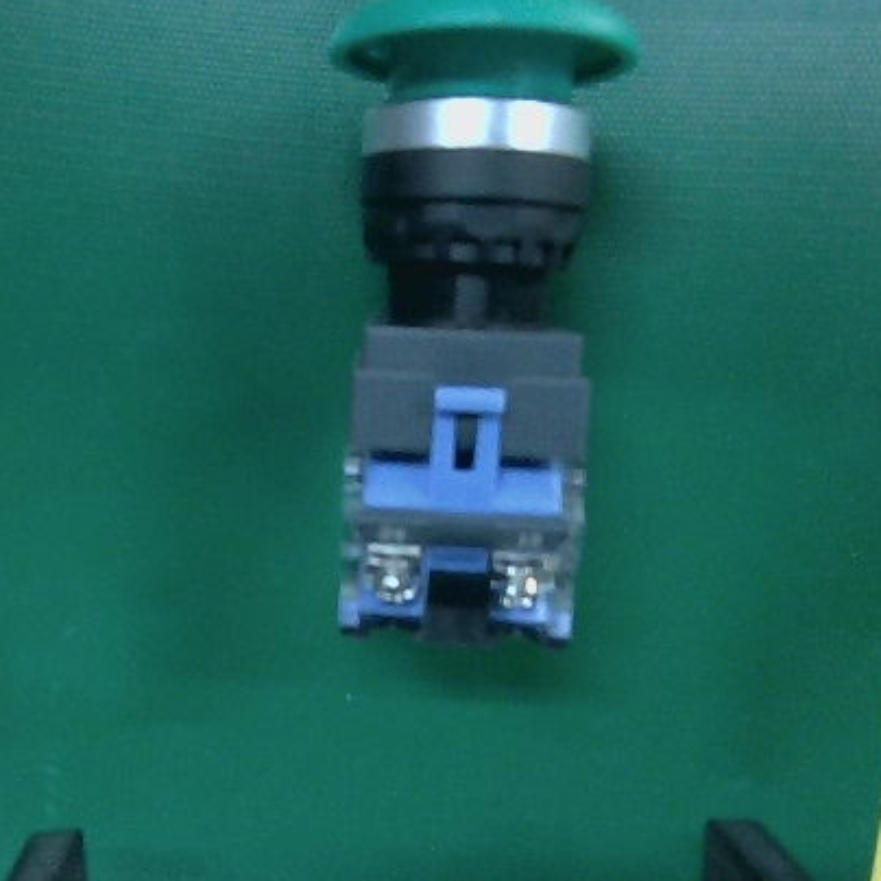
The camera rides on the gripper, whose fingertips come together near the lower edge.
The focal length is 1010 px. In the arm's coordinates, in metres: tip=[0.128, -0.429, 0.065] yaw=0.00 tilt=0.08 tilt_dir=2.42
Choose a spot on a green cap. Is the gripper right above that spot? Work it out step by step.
Green cap: at (500, 42)
Going straight down, the gripper lands at: (388, 848)
Offset right in the image ≈ 0.015 m
Offset up in the image ≈ 0.113 m
Image right, in the arm's axes = (cos(yaw), sin(yaw)) = (cos(0.00), sin(0.00)) = (1.000, 0.000)
Image up, in the arm's axes = (-sin(yaw), cos(yaw)) = (0.000, 1.000)
Move = offset right * image right + offset up * image up = 0.015 * (1.000, 0.000) + 0.113 * (0.000, 1.000) = (0.015, 0.113) m
Target = tip + move = (0.128, -0.429) + (0.015, 0.113) = (0.143, -0.316) m
Distance to move = sqrt(0.015^2 + 0.113^2) = 0.114 m
Lined up (within 0.02 m)? 0.114 >= 0.02, so no
